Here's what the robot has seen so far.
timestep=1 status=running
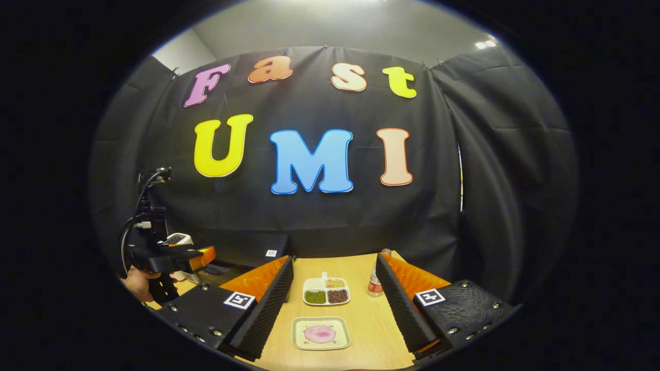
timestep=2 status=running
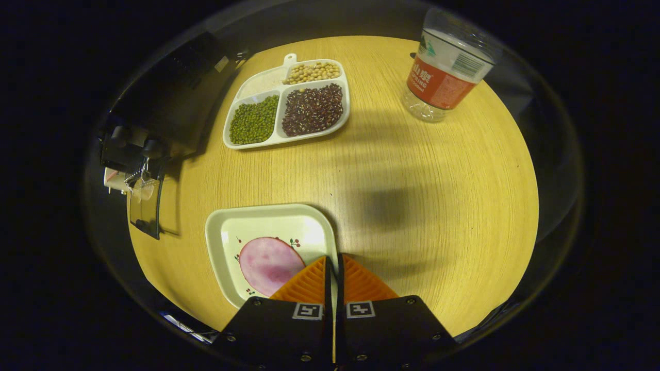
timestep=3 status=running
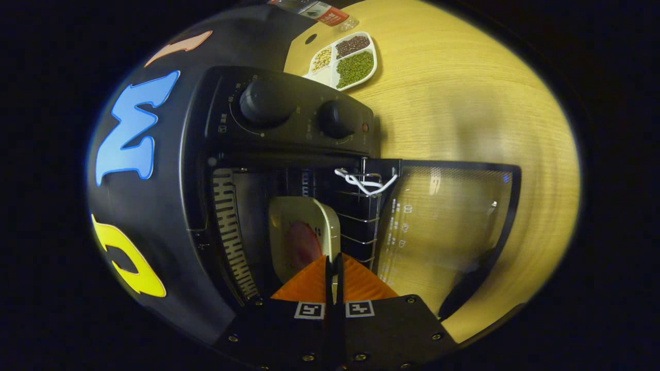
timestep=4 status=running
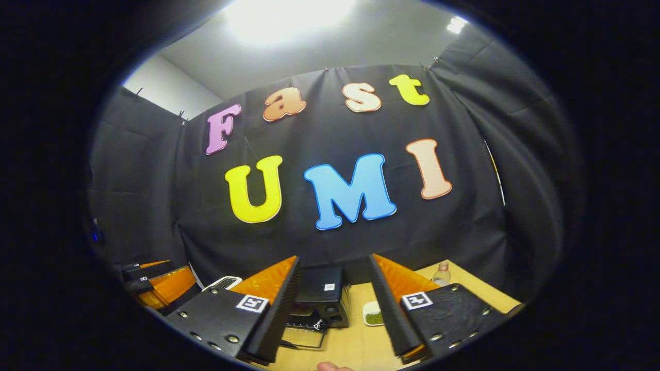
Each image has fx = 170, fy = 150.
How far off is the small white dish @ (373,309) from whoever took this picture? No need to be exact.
About 0.42 m.

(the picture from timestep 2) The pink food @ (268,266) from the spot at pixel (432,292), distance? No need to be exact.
About 0.18 m.

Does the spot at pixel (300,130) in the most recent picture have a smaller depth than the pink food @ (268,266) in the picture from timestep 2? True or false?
False.

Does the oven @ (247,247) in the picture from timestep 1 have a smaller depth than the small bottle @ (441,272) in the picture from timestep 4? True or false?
False.

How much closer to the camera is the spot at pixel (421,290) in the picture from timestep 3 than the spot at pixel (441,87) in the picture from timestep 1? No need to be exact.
0.52 m.

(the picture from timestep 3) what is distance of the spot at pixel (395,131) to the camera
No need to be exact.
About 0.17 m.

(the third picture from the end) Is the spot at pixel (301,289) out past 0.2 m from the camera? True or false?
False.

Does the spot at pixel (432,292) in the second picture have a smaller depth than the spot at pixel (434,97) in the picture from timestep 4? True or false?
True.

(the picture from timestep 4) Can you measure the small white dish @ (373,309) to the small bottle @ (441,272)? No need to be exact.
About 0.28 m.

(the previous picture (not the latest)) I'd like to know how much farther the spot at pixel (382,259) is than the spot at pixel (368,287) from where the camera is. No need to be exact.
About 0.12 m.

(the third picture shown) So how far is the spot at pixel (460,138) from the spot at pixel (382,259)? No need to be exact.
About 0.20 m.

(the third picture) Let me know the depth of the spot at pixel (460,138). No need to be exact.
About 0.12 m.

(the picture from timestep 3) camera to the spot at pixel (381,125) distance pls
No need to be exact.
About 0.18 m.

